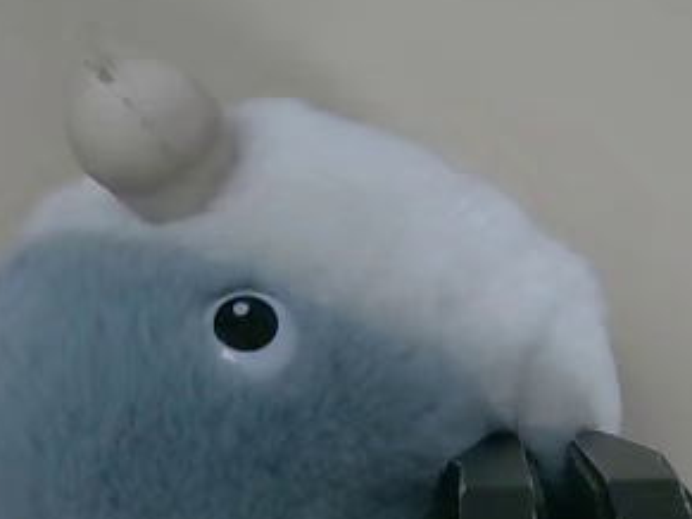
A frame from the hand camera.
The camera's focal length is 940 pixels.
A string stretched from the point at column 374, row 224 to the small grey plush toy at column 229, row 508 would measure 33mm.
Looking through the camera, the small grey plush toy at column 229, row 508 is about 97mm away.
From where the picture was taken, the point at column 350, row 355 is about 95mm away.
